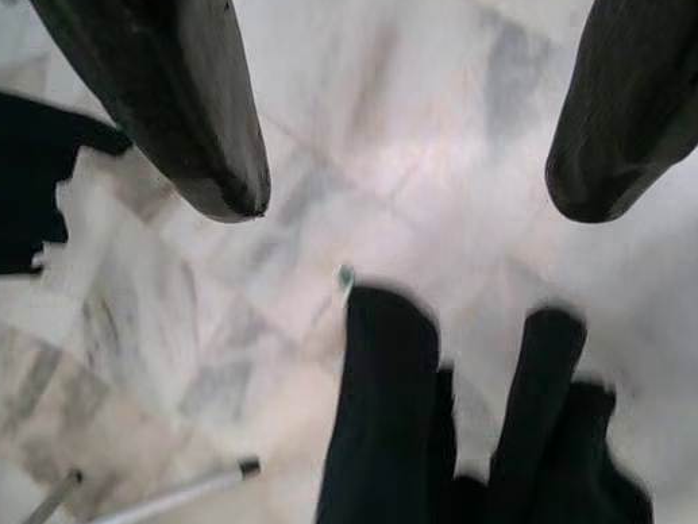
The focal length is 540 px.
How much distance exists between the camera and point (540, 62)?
68.1 centimetres

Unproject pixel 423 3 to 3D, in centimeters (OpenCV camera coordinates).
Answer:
(10.5, -36.7, 74.4)

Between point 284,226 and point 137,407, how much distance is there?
45.4 cm

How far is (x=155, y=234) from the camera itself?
96.4 cm

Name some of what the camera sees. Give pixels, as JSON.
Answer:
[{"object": "garment", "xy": [532, 459]}]

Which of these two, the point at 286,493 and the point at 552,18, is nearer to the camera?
the point at 552,18

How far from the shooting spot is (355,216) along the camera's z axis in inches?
31.57

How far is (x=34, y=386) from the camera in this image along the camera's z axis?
111.7cm

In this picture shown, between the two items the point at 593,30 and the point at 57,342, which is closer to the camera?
the point at 593,30

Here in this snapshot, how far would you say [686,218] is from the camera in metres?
0.614

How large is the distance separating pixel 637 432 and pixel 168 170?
0.720 metres

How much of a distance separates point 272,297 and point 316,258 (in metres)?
0.104

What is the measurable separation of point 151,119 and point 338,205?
75.2cm

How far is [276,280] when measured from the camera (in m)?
0.865

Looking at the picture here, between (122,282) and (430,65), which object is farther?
(122,282)

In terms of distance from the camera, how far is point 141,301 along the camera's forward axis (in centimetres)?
98.6

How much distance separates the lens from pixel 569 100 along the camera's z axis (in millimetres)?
88

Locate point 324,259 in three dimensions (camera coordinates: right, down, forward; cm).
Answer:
(-3.7, -0.3, 82.8)
